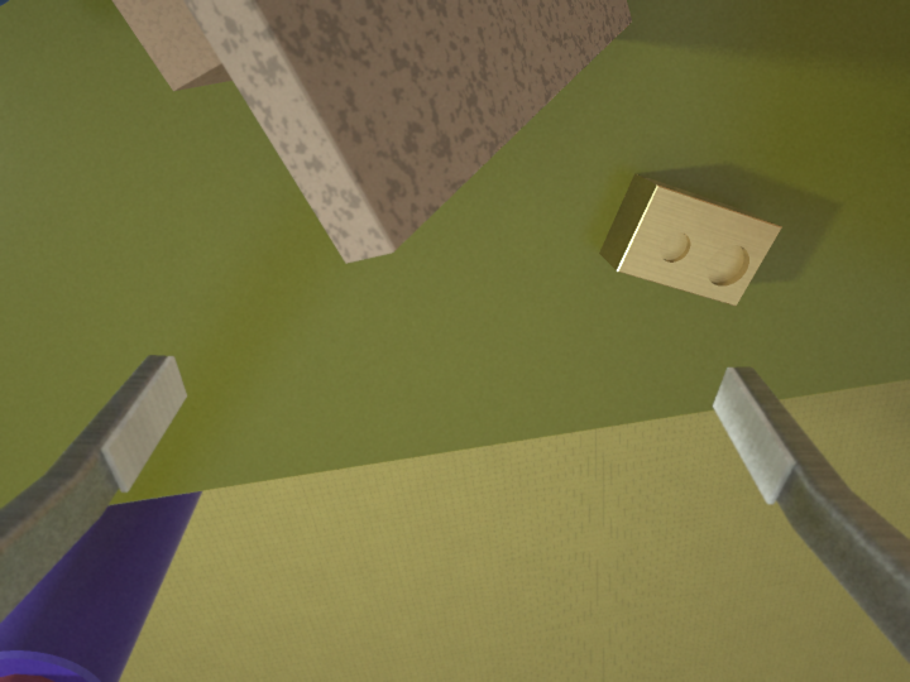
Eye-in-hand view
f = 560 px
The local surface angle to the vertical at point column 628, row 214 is 0°.
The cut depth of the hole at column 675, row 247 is 0.3 cm.
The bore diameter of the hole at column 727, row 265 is 2.0 cm.
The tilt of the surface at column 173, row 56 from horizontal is 0°.
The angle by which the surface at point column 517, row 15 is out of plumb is 37°.
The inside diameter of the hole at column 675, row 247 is 1.4 cm.
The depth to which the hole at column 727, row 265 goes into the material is 0.4 cm.
